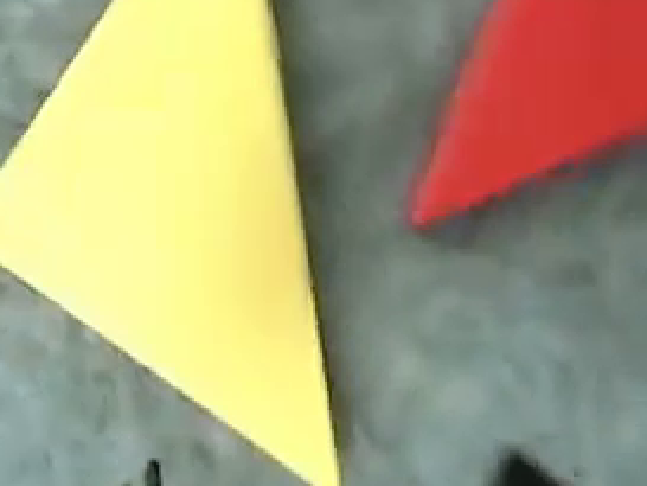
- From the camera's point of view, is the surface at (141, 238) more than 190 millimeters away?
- nope
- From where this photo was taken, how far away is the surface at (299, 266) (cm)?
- Approximately 15.2 centimeters.
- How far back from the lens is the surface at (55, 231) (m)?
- 0.150 meters from the camera.
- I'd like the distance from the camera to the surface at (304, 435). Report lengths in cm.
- It's roughly 15.6 centimeters from the lens.
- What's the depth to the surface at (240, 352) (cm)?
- Close to 15.4 centimeters.
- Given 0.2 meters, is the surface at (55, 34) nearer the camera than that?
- yep
